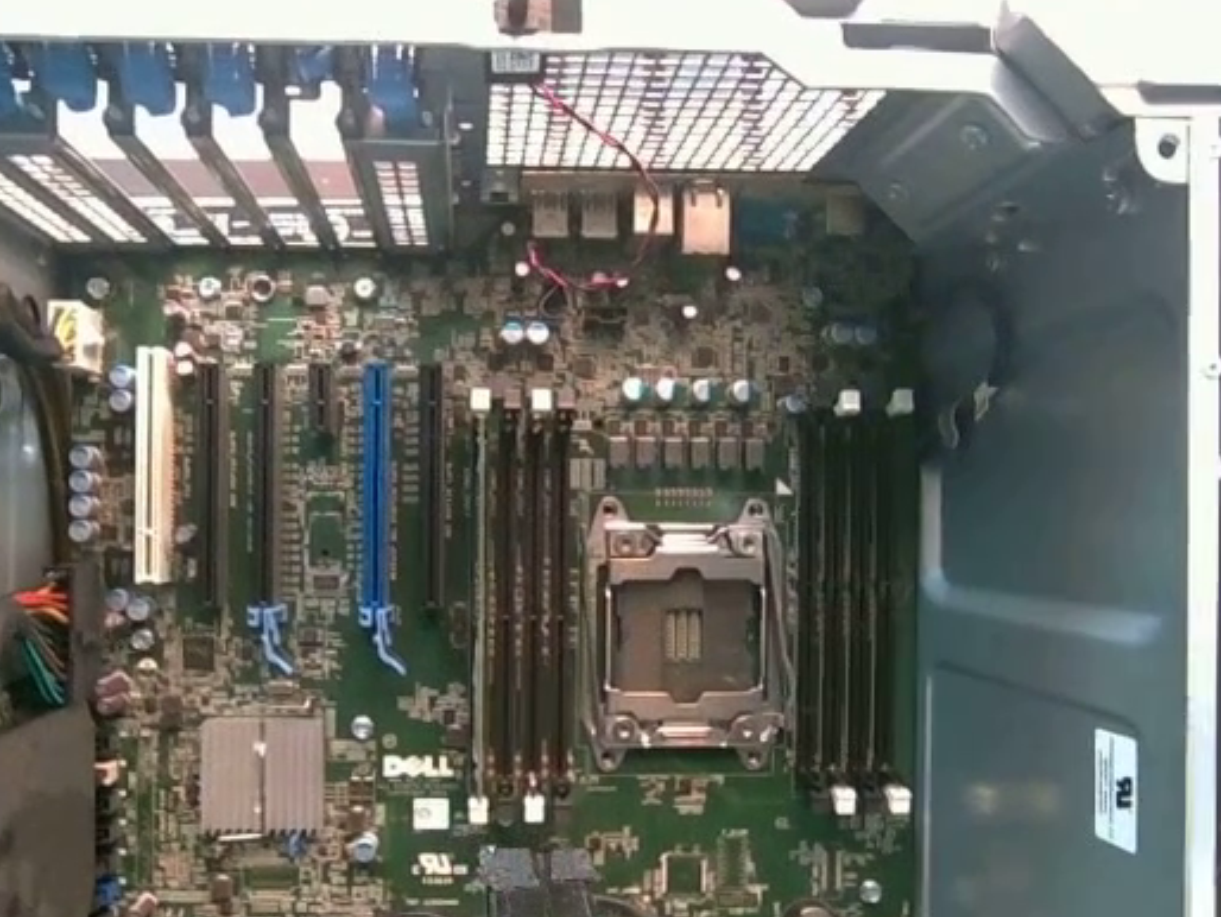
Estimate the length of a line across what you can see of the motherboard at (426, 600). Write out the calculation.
Real span: about 30.3 cm
Edge pixels: (107, 607), (909, 590)
Apparent span = sqrt((909 - 107)^2 + (607 - 590)^2) = 802 px
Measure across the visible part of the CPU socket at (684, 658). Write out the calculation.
Real span: about 8.5 cm
Edge pixels: (684, 523), (684, 749)
Apparent span = 749 - 523 = 226 px
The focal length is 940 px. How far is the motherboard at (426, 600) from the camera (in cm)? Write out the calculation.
Distance = focal length * real span / apparent span = 940 * 30.3 / 802 = 35.5 cm
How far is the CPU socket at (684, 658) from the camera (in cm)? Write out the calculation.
Distance = focal length * real span / apparent span = 940 * 8.5 / 226 = 35.4 cm
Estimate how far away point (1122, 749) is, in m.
0.247
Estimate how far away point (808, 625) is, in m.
0.356
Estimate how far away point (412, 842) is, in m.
0.353
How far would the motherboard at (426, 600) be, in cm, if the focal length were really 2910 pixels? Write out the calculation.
Distance = focal length * real span / apparent span = 2910 * 30.3 / 802 = 109.9 cm
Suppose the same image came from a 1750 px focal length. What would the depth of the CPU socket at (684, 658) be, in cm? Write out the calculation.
Distance = focal length * real span / apparent span = 1750 * 8.5 / 226 = 65.8 cm
